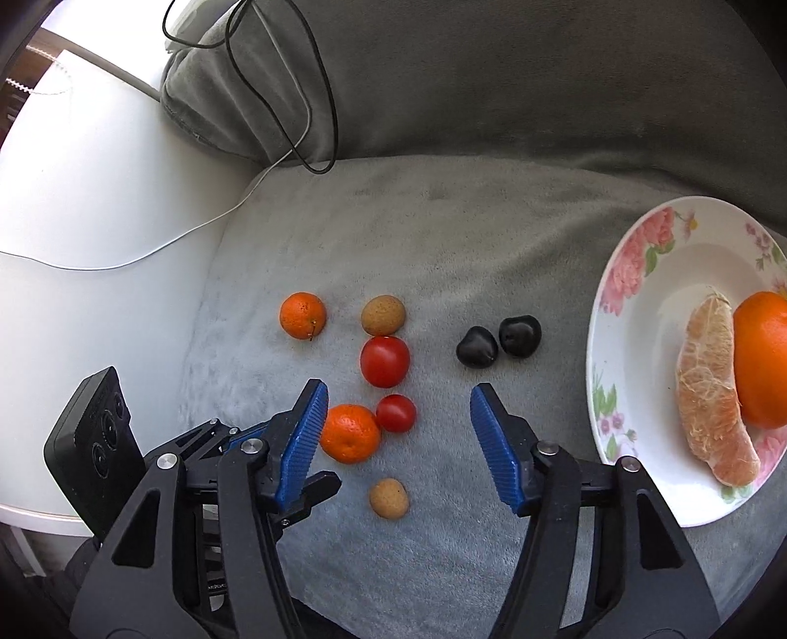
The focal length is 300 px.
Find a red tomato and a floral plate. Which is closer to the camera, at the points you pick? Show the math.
Red tomato: pixel (383, 356), depth ≈ 18.1 cm
Floral plate: pixel (629, 329), depth ≈ 12.2 cm
Comparison: 12.2 < 18.1
Closer to the camera: floral plate
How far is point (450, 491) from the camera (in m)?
0.161
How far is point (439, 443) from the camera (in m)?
0.173
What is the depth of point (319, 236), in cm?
26.5
